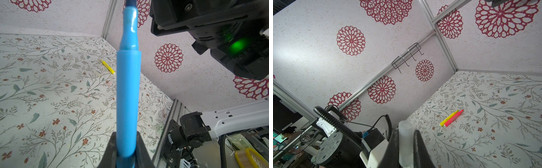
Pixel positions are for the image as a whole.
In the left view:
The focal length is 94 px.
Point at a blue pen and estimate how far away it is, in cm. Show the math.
Position in the image: (127, 87)
Edge pixels: (116, 83), (139, 84)
Apparent size = sqrt((139 - 116)**2 + (84 - 83)**2) = 23 px
Physical size ~ 1.4 cm
Distance from the camera = focal length * physical size / apparent size = 94 * 1.4 / 23 = 5.7 cm
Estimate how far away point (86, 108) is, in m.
0.325
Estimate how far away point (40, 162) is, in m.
0.203
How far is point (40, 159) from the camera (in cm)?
20.6
